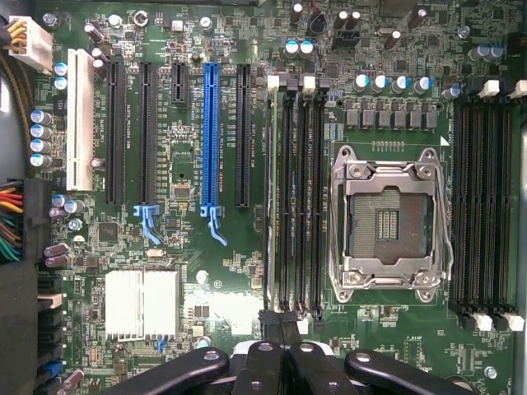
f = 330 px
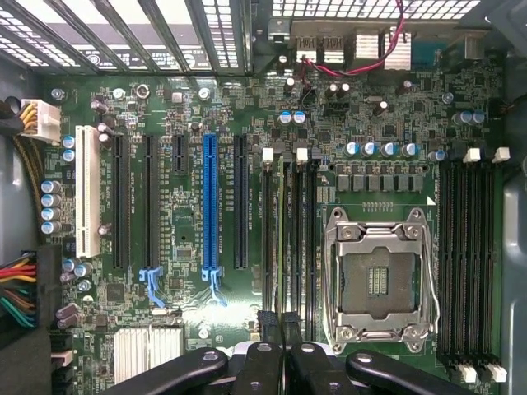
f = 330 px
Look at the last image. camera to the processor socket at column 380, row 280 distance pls 23 centimetres.
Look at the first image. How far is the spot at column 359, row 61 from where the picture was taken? 22 centimetres.
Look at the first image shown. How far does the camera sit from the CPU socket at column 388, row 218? 21 centimetres.
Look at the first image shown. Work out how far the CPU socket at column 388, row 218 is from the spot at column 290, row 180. 7 centimetres.
